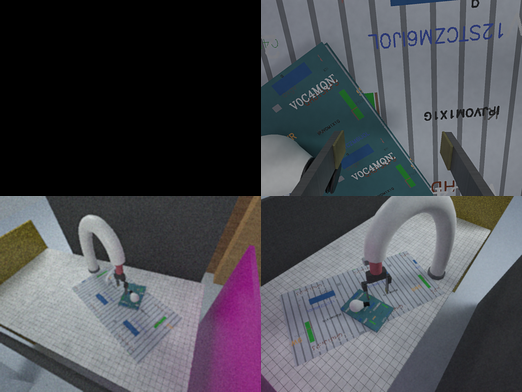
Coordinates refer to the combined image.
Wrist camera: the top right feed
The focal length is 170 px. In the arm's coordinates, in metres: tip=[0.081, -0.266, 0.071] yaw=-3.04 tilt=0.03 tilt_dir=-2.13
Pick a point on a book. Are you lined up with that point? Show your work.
Book: pixel (338, 105)
Going straight down, the gripper lands at: (392, 125)
Error right in the picture: about -0.050 m
Error up in the picture: about 0.025 m
Picture right, in the arm's axes = (cos(yaw), sin(yaw)) = (cos(-3.04), sin(-3.04)) = (-0.995, -0.101)
Picture up, in the arm's axes = (-sin(yaw), cos(yaw)) = (0.101, -0.995)
Move = error right * picture right + error up * picture up = -0.050 * (-0.995, -0.101) + 0.025 * (0.101, -0.995) = (0.052, -0.020) m
Target = tip + move = (0.081, -0.266) + (0.052, -0.020) = (0.133, -0.286) m
Distance to move = sqrt(0.052^2 + (-0.020)^2) = 0.056 m
Lined up (within 0.02 m)? 0.056 >= 0.02, so no
